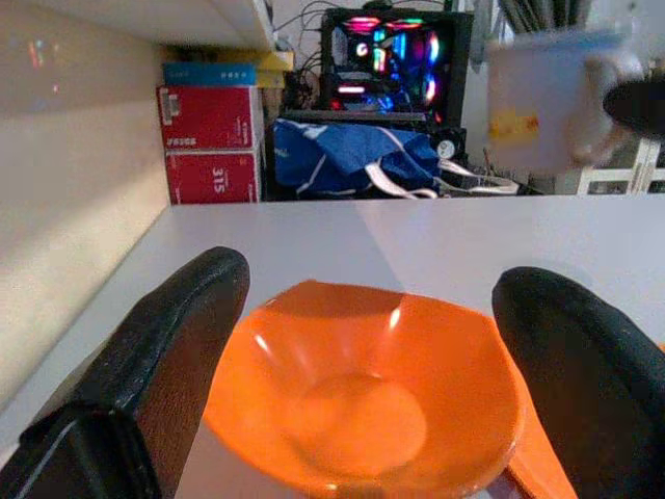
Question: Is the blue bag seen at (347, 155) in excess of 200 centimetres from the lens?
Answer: nope

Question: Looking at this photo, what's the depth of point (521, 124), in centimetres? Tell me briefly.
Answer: Around 27.0 centimetres.

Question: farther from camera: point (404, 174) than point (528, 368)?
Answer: yep

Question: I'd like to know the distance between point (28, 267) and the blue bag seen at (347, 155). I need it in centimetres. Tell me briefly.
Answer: Just about 60.7 centimetres.

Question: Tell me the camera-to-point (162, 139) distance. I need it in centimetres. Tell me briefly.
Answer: It's 71.8 centimetres away.

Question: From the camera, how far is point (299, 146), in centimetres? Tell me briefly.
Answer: Around 84.2 centimetres.

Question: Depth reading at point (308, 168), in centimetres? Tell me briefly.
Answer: That's 84.7 centimetres.

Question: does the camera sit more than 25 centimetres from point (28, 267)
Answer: yep

